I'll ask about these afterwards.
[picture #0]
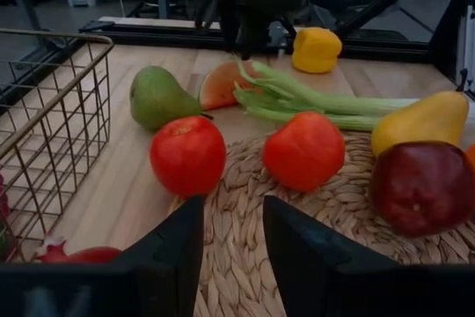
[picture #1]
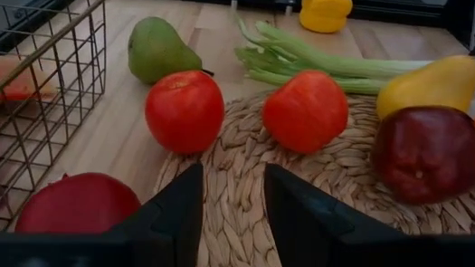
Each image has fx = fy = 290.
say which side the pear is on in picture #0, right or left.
Left.
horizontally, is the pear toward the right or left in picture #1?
Left.
